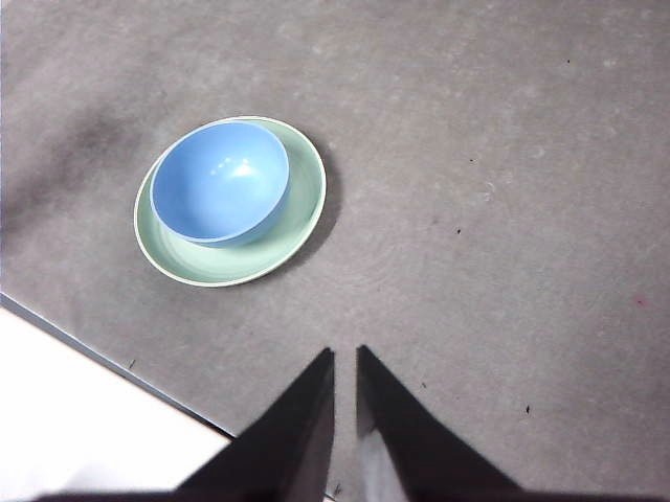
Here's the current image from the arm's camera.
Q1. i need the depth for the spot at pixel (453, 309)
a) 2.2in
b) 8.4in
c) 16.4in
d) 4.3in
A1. c) 16.4in

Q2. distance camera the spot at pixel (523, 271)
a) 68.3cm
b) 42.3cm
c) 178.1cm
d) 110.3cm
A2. b) 42.3cm

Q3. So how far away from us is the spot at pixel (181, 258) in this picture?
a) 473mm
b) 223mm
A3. a) 473mm

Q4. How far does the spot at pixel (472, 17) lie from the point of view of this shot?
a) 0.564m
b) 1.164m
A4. a) 0.564m

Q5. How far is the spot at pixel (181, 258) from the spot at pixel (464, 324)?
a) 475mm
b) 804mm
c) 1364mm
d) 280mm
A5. d) 280mm

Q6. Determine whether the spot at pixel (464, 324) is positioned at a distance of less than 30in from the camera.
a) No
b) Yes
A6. b) Yes

